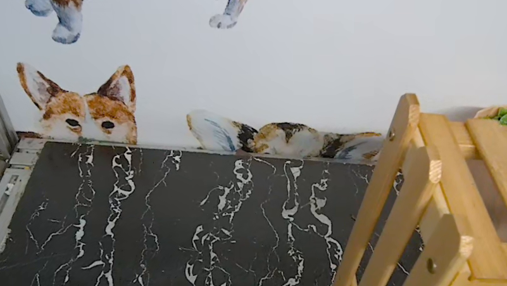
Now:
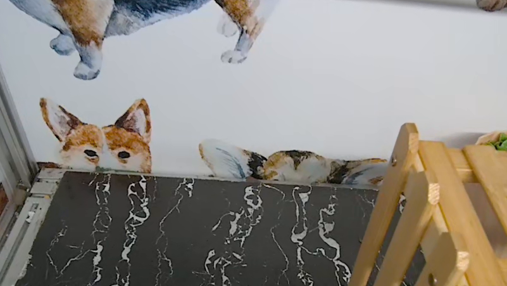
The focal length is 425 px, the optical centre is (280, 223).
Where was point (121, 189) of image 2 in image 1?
[105, 161]
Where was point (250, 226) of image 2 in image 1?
[239, 200]
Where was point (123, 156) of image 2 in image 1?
[107, 127]
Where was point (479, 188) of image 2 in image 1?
[482, 166]
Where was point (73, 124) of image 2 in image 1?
[53, 91]
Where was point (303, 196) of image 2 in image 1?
[295, 171]
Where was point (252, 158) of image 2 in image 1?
[242, 130]
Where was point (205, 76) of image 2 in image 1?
[192, 42]
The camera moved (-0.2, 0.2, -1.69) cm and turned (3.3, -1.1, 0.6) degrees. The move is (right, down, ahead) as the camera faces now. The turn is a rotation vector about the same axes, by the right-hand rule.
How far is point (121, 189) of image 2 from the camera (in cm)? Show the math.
Same point in image 1: (105, 161)
Lens distortion: small
With the camera's turn undone = (105, 161) rotated by (-3.3, 1.1, -0.6) degrees = (115, 188)
Disparity in x = 115 − 121 = -6 px, too small to triangulate
Estimated depth ≈ 59.4 cm
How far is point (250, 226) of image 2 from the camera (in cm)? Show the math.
Same point in image 1: (239, 200)
Lens distortion: small
With the camera's turn undone = (239, 200) rotated by (-3.3, 1.1, -0.6) degrees = (247, 225)
Disparity in x = 247 − 250 = -3 px, too small to triangulate
Estimated depth ≈ 57.3 cm
